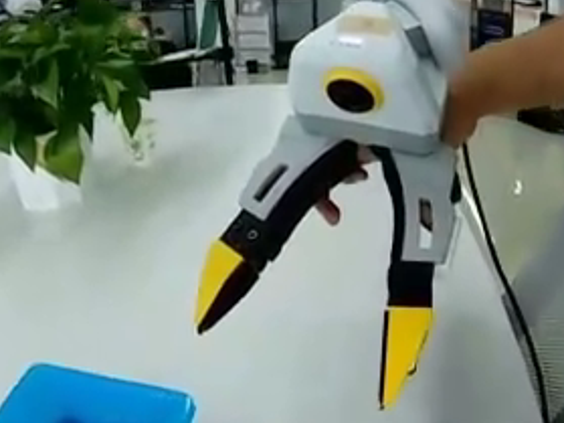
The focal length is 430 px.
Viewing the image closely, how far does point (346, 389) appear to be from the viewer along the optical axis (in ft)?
0.96

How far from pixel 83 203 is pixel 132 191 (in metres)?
0.08

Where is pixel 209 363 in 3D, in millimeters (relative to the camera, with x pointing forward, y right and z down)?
(319, -57, 119)

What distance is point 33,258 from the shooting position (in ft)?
1.57

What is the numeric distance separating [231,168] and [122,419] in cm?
54.6

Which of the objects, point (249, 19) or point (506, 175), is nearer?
point (506, 175)

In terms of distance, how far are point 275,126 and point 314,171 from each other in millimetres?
813

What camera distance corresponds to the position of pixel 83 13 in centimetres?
53.5

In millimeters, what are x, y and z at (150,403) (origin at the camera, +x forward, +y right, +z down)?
(227, -78, 113)

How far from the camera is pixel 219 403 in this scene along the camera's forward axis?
0.28m

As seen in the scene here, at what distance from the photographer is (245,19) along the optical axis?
241.85 inches

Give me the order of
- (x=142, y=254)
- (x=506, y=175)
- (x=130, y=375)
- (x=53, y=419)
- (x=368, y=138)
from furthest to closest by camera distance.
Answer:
(x=506, y=175)
(x=142, y=254)
(x=130, y=375)
(x=53, y=419)
(x=368, y=138)

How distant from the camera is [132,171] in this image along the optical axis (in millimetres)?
760

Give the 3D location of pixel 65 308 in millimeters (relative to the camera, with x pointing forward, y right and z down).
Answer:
(384, -218, 93)

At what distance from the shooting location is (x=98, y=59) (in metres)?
0.52

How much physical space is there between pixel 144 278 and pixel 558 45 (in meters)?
0.43

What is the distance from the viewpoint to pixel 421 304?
0.632ft

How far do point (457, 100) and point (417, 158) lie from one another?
6.5 centimetres

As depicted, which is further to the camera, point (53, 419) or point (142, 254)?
point (142, 254)

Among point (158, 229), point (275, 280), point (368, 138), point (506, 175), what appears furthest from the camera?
point (506, 175)

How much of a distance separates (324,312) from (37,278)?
0.33 metres

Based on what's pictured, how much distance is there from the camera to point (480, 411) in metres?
0.26

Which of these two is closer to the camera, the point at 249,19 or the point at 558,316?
the point at 558,316
